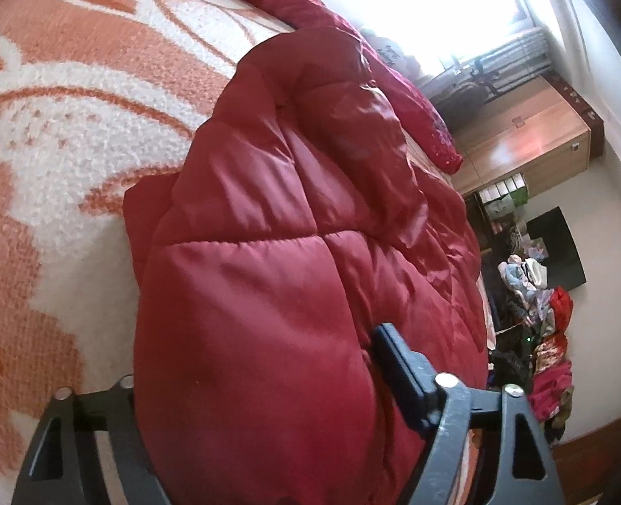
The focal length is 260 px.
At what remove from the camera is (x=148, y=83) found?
14.9 centimetres

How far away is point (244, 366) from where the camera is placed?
0.061 m

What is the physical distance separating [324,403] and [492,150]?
224.9 centimetres

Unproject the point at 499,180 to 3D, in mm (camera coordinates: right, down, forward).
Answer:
(1421, -534, 1524)

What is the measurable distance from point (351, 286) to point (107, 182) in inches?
5.66

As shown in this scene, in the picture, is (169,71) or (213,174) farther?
(169,71)

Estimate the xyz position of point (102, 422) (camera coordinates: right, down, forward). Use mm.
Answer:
(-60, 51, 46)

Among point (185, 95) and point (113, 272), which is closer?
point (113, 272)

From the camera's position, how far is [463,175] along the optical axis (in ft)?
5.731

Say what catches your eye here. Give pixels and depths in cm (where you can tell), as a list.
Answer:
- wooden wardrobe (525, 136)
- dark red quilted puffer jacket (283, 251): 8.3 cm

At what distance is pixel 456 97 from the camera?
4.960ft

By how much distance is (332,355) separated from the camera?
79 millimetres

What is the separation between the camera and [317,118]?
0.127 meters

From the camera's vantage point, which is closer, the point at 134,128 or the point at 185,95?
the point at 134,128

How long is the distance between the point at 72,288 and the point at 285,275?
0.107 m

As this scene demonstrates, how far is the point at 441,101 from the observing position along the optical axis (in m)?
1.563

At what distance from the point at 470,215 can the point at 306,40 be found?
1979 millimetres

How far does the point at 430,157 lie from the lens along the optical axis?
2.932ft
